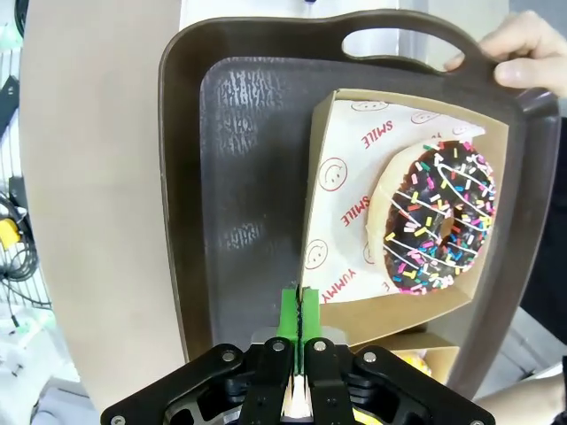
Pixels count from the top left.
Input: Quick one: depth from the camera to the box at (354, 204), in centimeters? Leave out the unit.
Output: 16.9
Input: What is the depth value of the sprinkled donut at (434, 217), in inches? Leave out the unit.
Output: 5.9
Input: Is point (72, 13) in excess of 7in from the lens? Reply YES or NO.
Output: YES
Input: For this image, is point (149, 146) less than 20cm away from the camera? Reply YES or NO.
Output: NO
